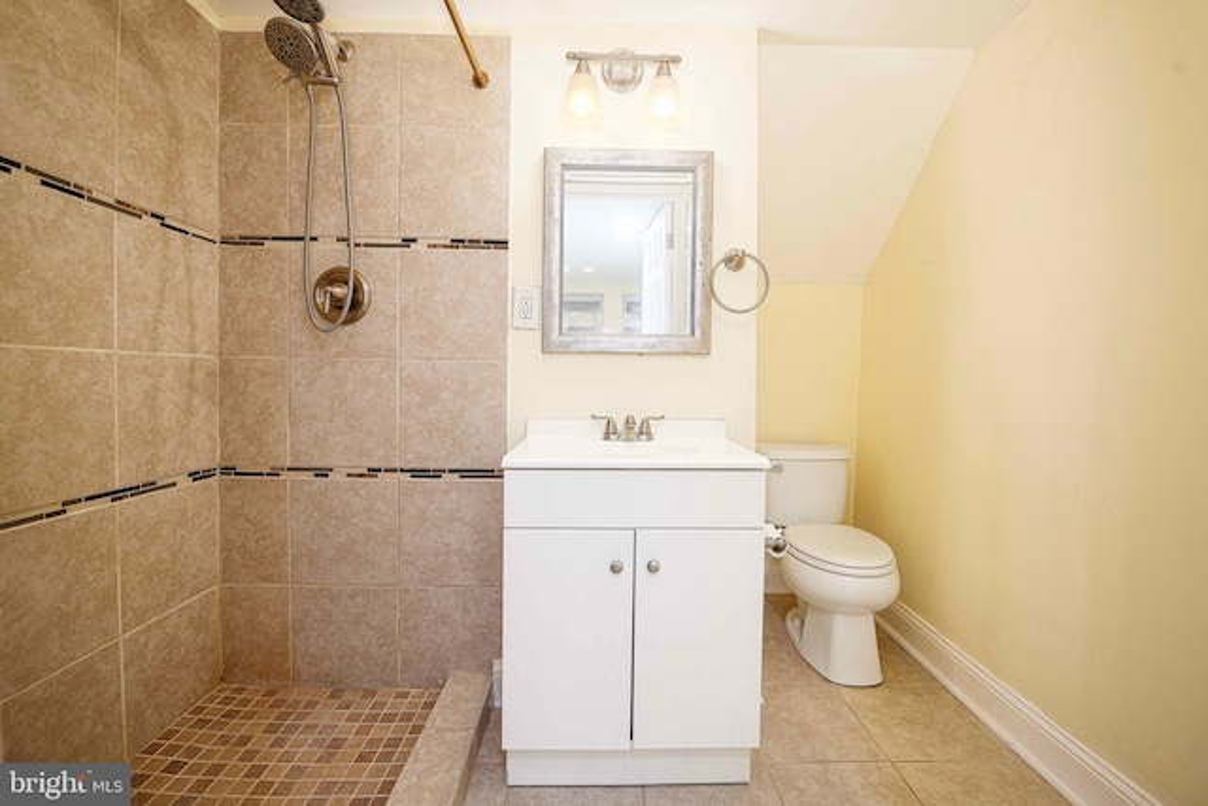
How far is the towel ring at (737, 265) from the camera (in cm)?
156.2
